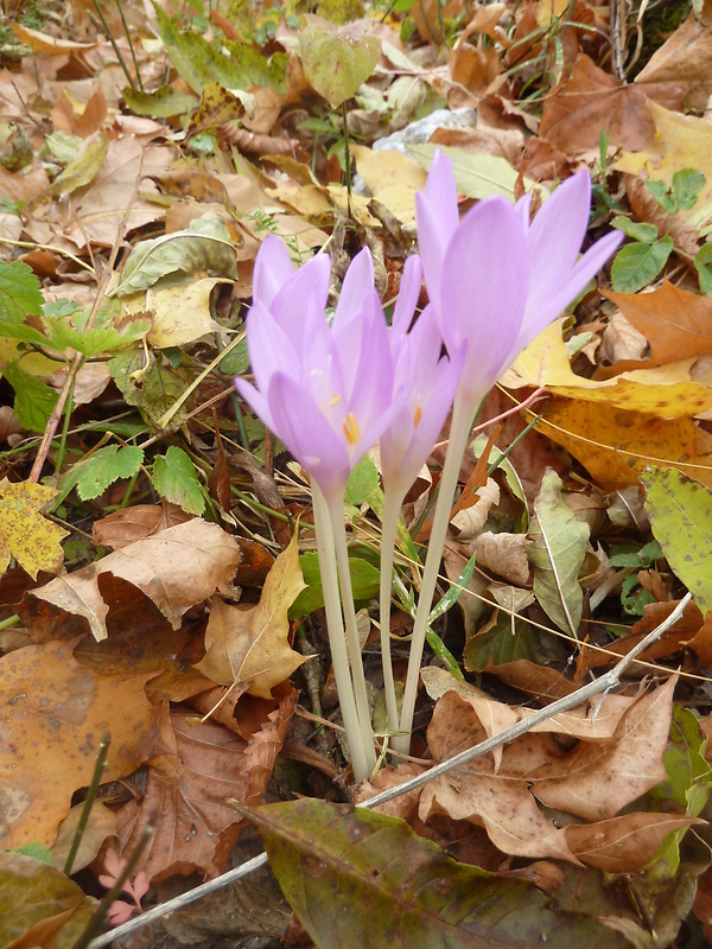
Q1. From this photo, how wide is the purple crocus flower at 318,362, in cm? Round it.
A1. 4

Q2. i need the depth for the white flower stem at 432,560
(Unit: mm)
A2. 240

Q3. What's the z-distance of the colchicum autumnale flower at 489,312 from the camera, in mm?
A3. 195

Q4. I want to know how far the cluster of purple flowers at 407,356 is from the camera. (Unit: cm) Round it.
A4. 21

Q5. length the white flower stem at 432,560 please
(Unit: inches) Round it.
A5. 4

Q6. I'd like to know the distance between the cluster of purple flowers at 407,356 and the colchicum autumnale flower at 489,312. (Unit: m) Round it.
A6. 0.03

